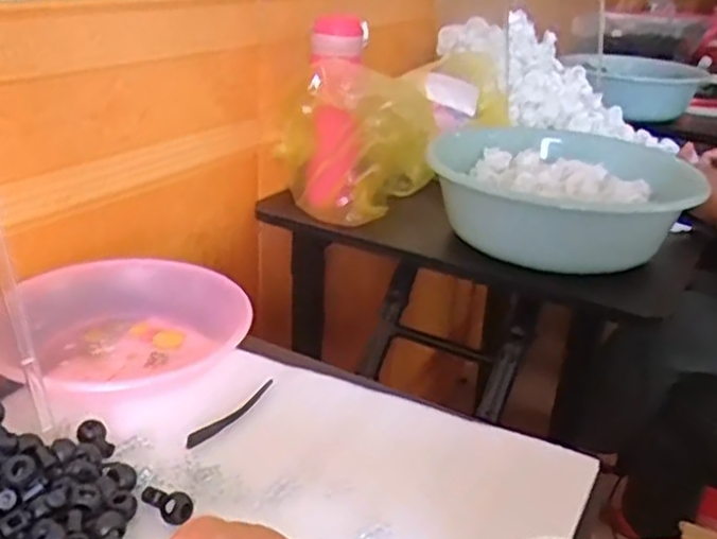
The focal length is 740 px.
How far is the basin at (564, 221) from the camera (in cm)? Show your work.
Edges: (426, 160), (710, 187)
Real size: about 32.1 cm
Apparent size = sqrt((710 - 426)^2 + (187 - 160)^2) = 285 px
Depth = focal length * real size / apparent size = 740 * 32.1 / 285 = 83.3 cm
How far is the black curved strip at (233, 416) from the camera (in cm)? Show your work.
Edges: (185, 443), (273, 383)
Real size: about 7.2 cm
Apparent size = sqrt((273 - 185)^2 + (443 - 383)^2) = 107 px
Depth = focal length * real size / apparent size = 740 * 7.2 / 107 = 49.8 cm
